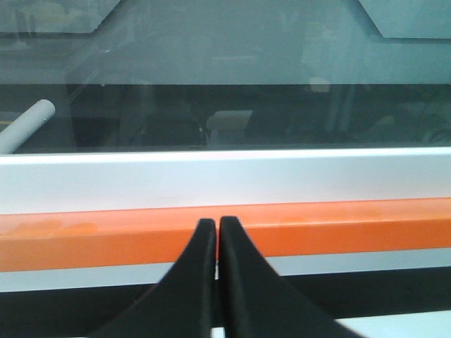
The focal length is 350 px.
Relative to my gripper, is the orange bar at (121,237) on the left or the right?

left

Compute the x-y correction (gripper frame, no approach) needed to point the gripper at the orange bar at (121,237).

left by 2.2 inches / down by 1.9 inches

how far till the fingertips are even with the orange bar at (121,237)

2.8 inches

